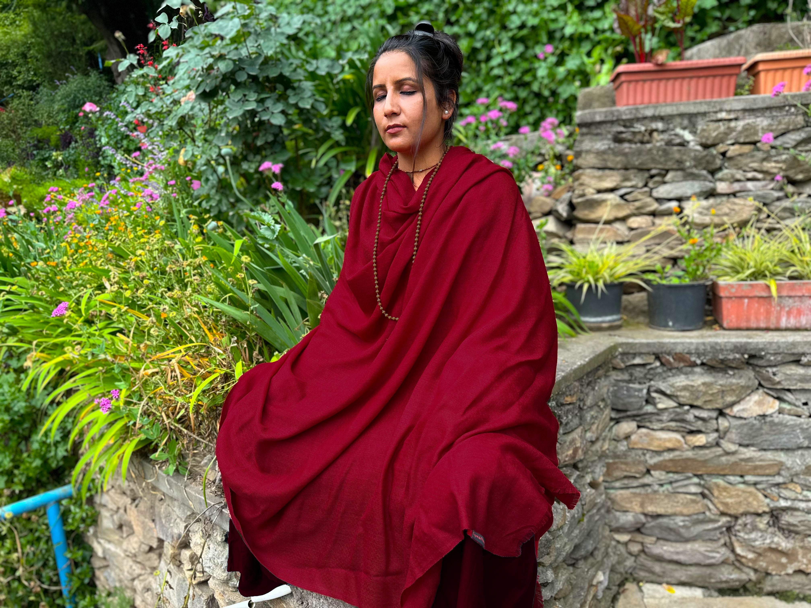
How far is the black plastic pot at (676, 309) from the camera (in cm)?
309.6
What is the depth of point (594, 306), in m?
3.180
